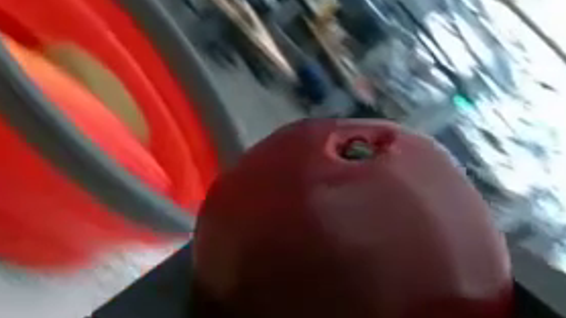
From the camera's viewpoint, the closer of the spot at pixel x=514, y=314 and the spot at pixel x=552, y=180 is the spot at pixel x=514, y=314.
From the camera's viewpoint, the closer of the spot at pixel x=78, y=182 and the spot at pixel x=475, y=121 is the spot at pixel x=78, y=182.
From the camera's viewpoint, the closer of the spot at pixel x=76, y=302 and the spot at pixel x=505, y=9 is the spot at pixel x=76, y=302.
